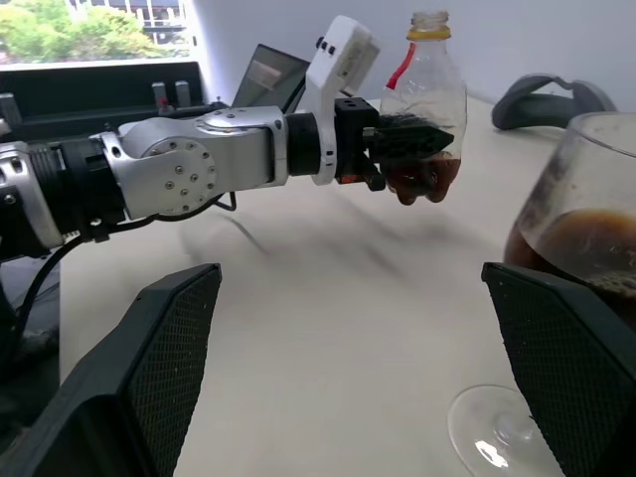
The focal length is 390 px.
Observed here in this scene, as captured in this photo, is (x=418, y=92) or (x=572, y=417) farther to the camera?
(x=418, y=92)

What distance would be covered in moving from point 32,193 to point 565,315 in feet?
0.893

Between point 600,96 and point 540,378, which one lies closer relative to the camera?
point 540,378

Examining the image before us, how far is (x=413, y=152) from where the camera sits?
0.318 metres

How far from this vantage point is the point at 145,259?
34.7 cm

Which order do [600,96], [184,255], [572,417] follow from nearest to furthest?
1. [572,417]
2. [184,255]
3. [600,96]

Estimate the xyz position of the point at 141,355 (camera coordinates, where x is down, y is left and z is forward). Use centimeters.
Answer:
(1.9, 2.8, 6.3)

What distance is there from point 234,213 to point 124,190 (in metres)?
0.165

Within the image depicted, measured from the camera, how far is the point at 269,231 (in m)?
0.387

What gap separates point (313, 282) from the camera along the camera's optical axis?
326 mm

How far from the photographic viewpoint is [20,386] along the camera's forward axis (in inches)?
9.80

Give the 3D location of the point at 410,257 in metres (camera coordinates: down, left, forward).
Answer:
(0.016, -0.087, 0.354)

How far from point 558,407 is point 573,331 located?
1.6 cm

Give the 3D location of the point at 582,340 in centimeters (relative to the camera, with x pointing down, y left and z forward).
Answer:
(1.7, -4.6, 6.7)

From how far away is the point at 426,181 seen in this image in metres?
0.344

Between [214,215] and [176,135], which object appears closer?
[176,135]

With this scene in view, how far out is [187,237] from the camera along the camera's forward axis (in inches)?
14.86

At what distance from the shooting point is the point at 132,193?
0.845ft

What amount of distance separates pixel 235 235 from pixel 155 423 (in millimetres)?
323

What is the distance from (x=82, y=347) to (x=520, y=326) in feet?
0.926

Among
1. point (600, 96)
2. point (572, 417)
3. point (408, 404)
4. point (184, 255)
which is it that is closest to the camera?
point (572, 417)

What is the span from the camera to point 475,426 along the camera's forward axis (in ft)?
0.737
